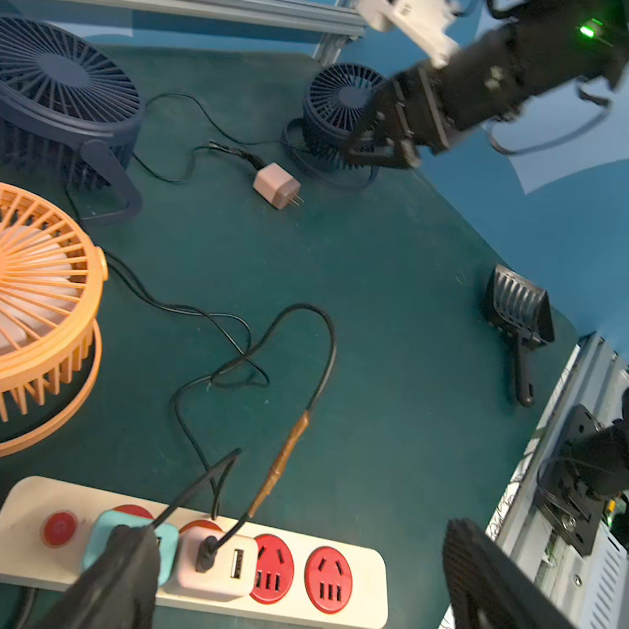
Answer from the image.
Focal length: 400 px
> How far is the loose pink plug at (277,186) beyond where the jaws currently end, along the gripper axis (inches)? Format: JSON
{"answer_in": 16.2}
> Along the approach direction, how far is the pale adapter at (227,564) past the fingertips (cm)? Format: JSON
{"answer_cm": 6.9}
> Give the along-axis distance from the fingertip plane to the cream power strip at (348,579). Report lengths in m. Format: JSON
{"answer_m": 0.099}
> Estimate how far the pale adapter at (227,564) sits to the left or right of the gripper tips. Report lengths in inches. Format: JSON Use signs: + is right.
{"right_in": -1.6}
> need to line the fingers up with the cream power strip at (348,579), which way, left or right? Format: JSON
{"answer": "right"}
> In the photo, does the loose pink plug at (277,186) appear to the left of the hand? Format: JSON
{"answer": true}
